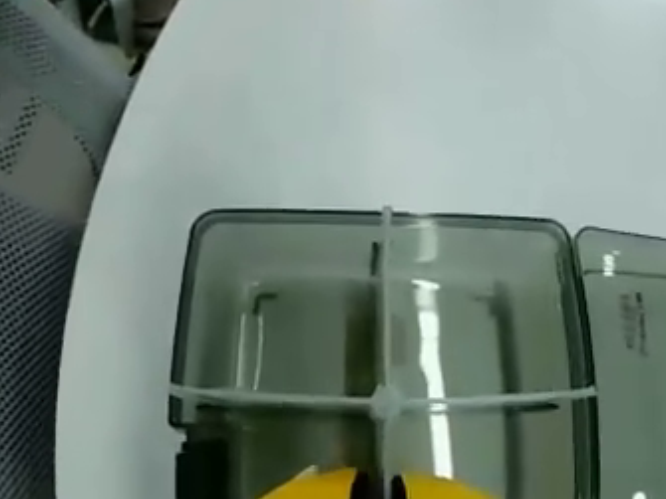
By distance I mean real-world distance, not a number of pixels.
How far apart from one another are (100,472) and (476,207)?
192 mm

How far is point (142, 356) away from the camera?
0.498 ft

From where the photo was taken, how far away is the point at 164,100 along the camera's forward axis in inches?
8.19

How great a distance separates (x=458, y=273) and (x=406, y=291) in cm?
2.1

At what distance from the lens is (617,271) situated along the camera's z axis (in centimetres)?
12.7

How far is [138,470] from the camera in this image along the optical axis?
0.133 metres

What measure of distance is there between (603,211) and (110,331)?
0.228 metres

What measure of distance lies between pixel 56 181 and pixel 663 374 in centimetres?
28.4

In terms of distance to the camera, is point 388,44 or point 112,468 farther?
point 388,44

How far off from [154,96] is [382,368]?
0.187 m

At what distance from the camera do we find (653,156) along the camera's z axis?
18.4 cm

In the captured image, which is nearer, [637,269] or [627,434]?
[627,434]

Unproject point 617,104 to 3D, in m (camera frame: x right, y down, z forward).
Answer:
(0.166, -0.092, 0.200)

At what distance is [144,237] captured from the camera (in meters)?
0.174

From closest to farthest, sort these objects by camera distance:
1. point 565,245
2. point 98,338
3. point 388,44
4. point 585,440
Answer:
point 585,440, point 565,245, point 98,338, point 388,44

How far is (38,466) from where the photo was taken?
0.459 ft

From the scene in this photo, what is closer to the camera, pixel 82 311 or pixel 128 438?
pixel 128 438

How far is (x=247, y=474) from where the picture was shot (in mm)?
131

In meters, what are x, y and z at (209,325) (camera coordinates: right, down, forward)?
(-0.039, 0.023, 0.128)

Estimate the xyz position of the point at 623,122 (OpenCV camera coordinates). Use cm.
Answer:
(16.5, -7.9, 19.4)

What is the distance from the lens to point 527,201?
173mm

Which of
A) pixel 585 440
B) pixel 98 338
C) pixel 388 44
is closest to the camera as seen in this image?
pixel 585 440

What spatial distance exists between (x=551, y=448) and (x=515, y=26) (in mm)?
245
